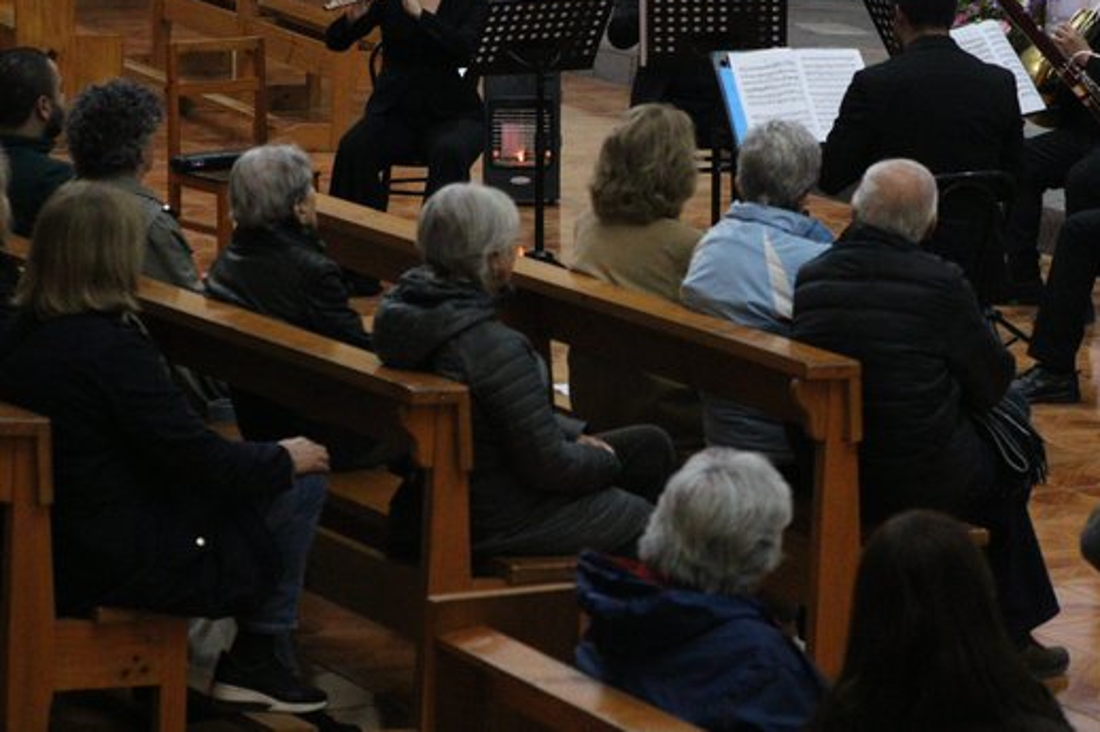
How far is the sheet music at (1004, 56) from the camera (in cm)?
986.8
